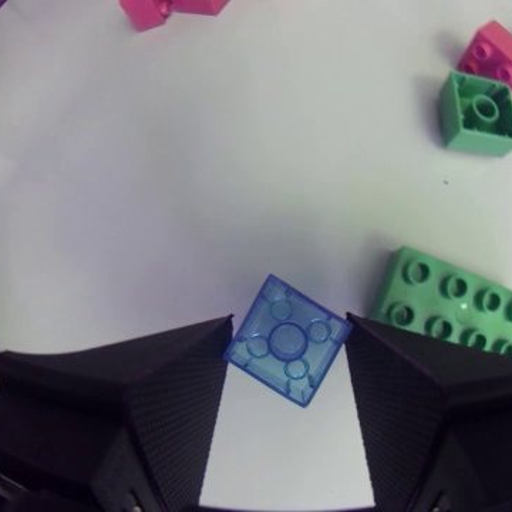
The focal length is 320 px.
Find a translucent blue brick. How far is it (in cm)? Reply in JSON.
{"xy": [290, 339], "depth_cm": 8.9}
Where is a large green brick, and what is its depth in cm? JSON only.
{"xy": [438, 300], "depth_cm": 10.7}
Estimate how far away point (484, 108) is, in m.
0.118
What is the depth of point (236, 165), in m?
0.140
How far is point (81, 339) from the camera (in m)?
0.134
